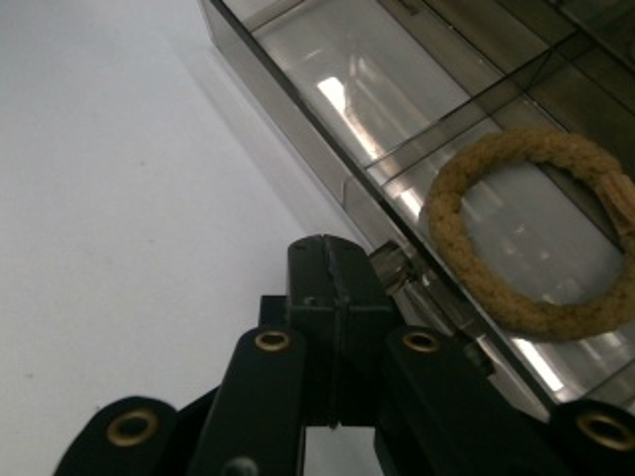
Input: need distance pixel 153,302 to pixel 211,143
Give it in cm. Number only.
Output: 5.3
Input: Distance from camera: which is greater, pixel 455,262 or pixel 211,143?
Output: pixel 211,143
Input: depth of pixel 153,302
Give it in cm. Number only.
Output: 11.9
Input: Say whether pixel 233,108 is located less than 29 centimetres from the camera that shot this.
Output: yes
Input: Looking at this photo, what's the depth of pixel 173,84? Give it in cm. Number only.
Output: 14.6
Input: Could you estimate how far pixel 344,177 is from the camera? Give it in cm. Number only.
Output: 11.4
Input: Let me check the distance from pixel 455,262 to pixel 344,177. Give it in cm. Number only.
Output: 3.5
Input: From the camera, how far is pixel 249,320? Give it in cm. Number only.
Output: 11.6
